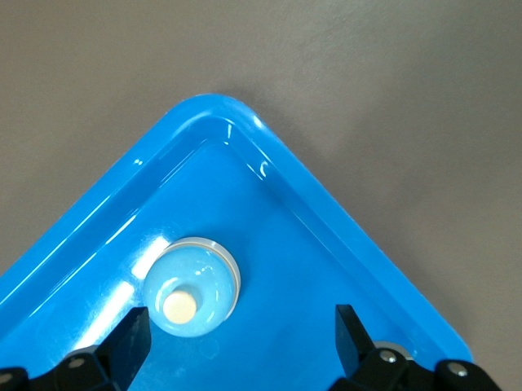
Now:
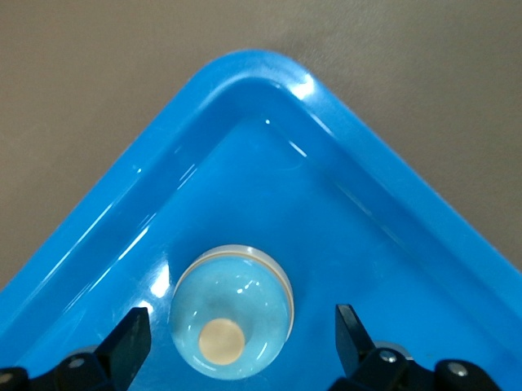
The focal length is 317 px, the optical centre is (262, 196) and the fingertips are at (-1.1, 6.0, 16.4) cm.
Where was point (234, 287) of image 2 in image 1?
[193, 269]
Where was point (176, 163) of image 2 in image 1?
[157, 171]
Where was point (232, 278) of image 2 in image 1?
[192, 263]
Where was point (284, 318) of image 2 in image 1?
[229, 295]
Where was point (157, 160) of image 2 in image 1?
[143, 168]
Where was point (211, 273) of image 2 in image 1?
[178, 257]
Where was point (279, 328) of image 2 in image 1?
[224, 301]
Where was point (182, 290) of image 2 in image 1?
[154, 269]
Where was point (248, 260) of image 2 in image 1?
[207, 250]
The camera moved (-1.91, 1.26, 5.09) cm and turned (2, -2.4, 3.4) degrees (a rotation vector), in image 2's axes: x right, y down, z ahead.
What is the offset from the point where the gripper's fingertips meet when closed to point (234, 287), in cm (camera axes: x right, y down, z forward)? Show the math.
Same point in image 1: (193, 269)
Lens distortion: small
Corrected for the turn = (193, 269) rotated by (-2, 2.4, -3.4) degrees = (211, 284)
Parallax in x = 211 − 234 = -23 px
Pixels from centre = 211 − 262 = -51 px
Depth = (focal length × move right − pixels from centre × move ahead) / parallax = (317 × (-1.91) − (-51) × 5.09) / (-23) = (-605.47 − (-259.59)) / (-23) = -345.88 / (-23) = 15.0 cm
Right of the camera = (x − centre x) × depth / focal length = (234 − 262) × 15.0 / 317 = -1.3 cm
Down from the camera = (y − centre y) × depth / focal length = (287 − 196) × 15.0 / 317 = 4.3 cm
From the fingertips = (right, down, depth) − fingertips = (-1.3, 4.3, 15.0) − (-1.1, 6.0, 16.4) = (-0.2, -1.7, -1.4) cm
Would the fingertips close on that exact spot? no
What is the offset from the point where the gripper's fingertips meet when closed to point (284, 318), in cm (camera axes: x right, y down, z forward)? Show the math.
Same point in image 1: (229, 295)
Lens distortion: small
Corrected for the turn = (229, 295) rotated by (-2, 2.4, -3.4) degrees = (248, 308)
Parallax in x = 248 − 284 = -36 px
Pixels from centre = 248 − 262 = -14 px
Depth = (focal length × move right − pixels from centre × move ahead) / parallax = (317 × (-1.91) − (-14) × 5.09) / (-36) = (-605.47 − (-71.26)) / (-36) = -534.21 / (-36) = 14.8 cm
Right of the camera = (x − centre x) × depth / focal length = (284 − 262) × 14.8 / 317 = 1.0 cm
Down from the camera = (y − centre y) × depth / focal length = (318 − 196) × 14.8 / 317 = 5.7 cm
From the fingertips = (right, down, depth) − fingertips = (1.0, 5.7, 14.8) − (-1.1, 6.0, 16.4) = (2.1, -0.3, -1.6) cm
Would the fingertips close on that exact spot? maybe
